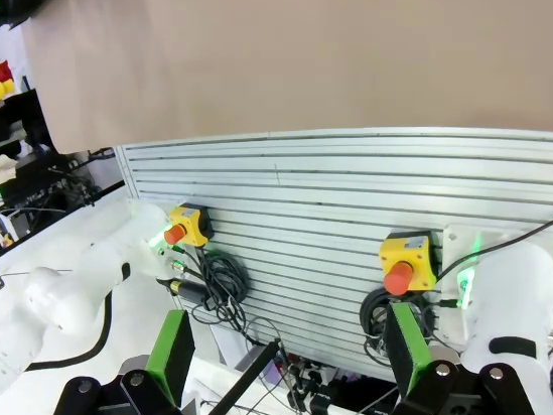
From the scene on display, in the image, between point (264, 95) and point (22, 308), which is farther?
point (22, 308)

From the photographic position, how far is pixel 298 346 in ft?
2.871

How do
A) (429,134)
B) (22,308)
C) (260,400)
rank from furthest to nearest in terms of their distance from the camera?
(260,400) → (22,308) → (429,134)

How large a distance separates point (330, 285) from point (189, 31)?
529mm

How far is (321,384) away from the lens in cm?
86.0

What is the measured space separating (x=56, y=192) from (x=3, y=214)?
0.669 meters

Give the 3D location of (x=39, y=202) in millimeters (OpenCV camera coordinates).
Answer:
(-2254, -48, 2983)

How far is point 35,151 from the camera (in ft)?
8.081

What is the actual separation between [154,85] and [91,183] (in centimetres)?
280.3

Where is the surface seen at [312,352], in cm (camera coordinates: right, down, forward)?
(8.9, 35.7, 85.4)

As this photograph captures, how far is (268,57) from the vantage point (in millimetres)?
402

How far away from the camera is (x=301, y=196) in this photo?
0.654 metres

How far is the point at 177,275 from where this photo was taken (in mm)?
933

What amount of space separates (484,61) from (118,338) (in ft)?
3.903

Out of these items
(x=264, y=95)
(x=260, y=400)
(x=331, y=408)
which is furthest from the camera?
(x=260, y=400)

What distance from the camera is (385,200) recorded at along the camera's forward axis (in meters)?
0.562

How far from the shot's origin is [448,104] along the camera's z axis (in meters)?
0.318

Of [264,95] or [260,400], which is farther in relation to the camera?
[260,400]

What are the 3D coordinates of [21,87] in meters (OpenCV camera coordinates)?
(-2.068, -0.978, 2.346)

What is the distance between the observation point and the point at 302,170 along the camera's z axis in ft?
2.056

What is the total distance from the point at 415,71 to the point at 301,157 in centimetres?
31.0

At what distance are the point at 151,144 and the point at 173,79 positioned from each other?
0.368 metres

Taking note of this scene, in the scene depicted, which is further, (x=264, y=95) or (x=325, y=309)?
(x=325, y=309)
